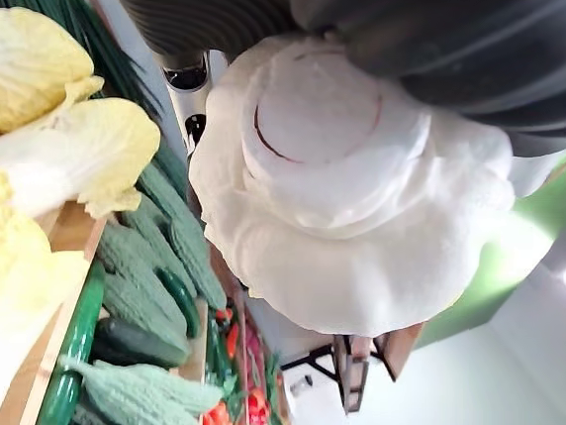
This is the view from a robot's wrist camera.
How far away does the surface at (411, 138) sit from the point where this was shot?
[1] 10.1 centimetres
[2] 6.2 centimetres
[2]
I want to know how far the surface at (539, 94) is from the camera.
[1] 2.8 centimetres
[2] 1.5 centimetres
[3] 0.8 centimetres
[4] 5.1 centimetres
[4]
What is the distance between the camera and the surface at (547, 131)?
[1] 3.8 centimetres
[2] 6.4 centimetres
[2]
distance camera the surface at (381, 2)
[1] 4.7 centimetres
[2] 2.3 centimetres
[3] 1.1 centimetres
[4] 0.5 centimetres
[1]
How far away does the surface at (303, 107) sit from the point where this was shot?
[1] 7.0 centimetres
[2] 13.1 centimetres
[1]
Please tell me the depth of the surface at (375, 97) as seen from the camera.
[1] 13.0 centimetres
[2] 50.2 centimetres
[3] 25.5 centimetres
[4] 6.6 centimetres
[4]
What's the range from the camera to the surface at (277, 138)?
[1] 7.0 centimetres
[2] 3.3 centimetres
[1]
